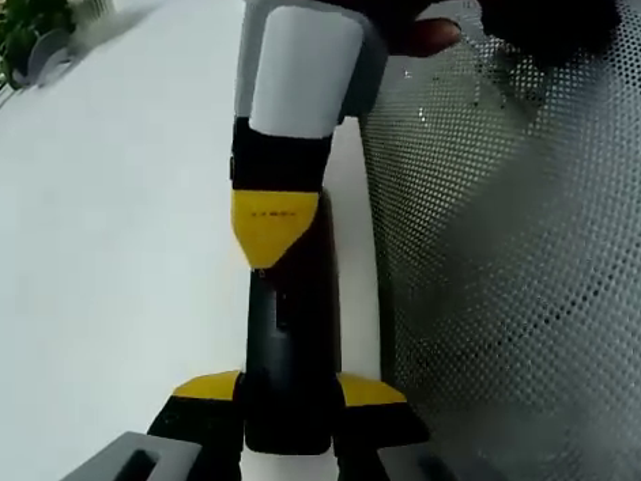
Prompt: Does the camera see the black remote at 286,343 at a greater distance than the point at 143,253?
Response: Nope

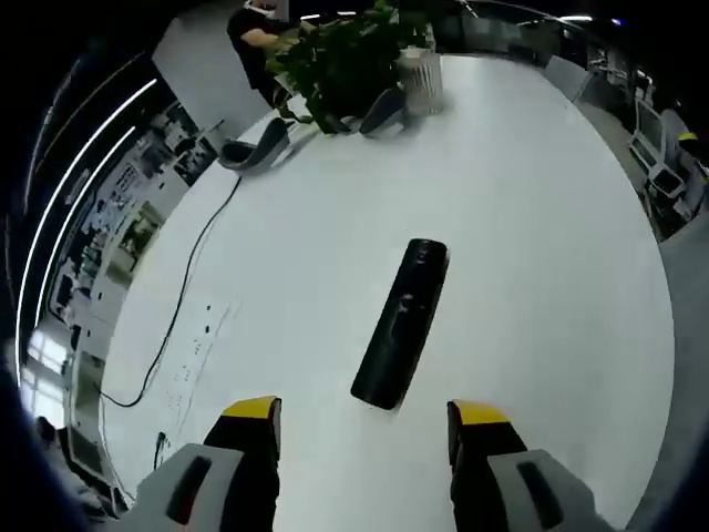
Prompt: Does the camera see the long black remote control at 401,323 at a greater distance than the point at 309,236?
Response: Nope

